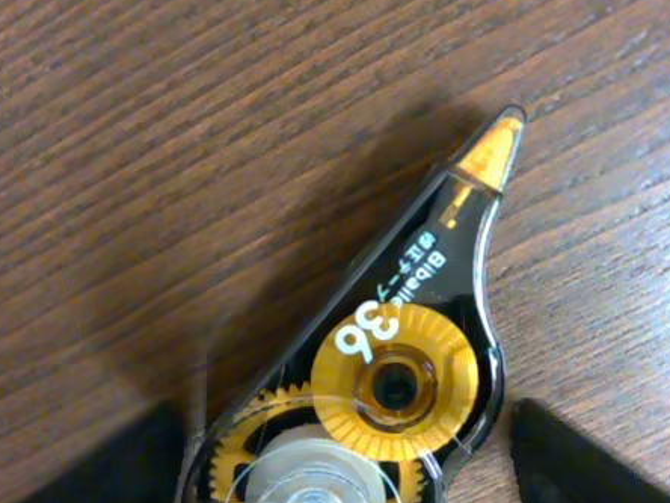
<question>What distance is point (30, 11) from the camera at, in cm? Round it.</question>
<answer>9 centimetres</answer>
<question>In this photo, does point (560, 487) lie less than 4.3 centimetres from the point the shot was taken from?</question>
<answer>no</answer>
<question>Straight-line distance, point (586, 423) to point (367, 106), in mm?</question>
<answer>77 millimetres</answer>
